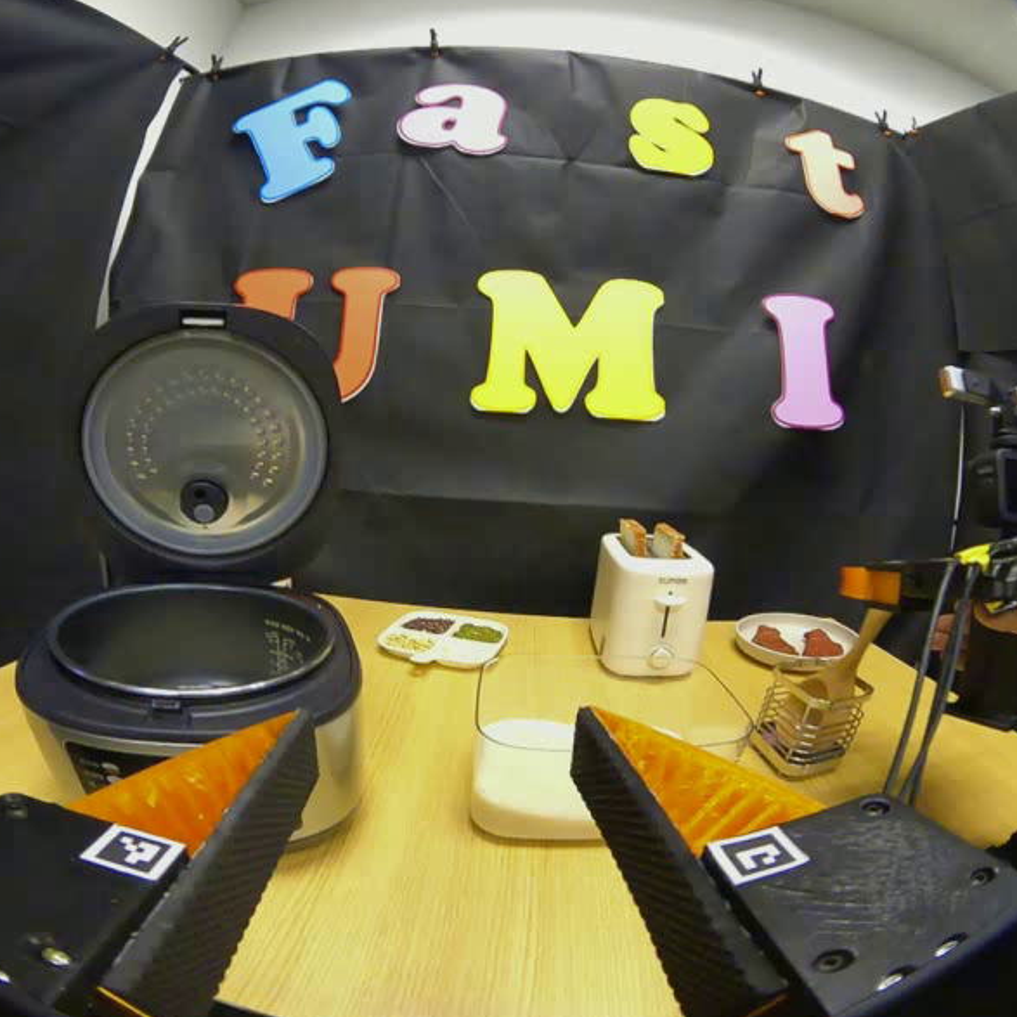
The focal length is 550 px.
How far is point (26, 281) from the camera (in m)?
0.693
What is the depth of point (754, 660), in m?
0.618
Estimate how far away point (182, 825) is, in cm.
7.4
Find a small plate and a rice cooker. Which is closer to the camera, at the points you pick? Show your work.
Small plate: at (466, 654), depth ~ 64.7 cm
Rice cooker: at (198, 650), depth ~ 38.5 cm
Compare the depths: 38.5 < 64.7
Closer: rice cooker
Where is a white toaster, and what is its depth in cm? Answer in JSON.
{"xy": [652, 589], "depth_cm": 57.6}
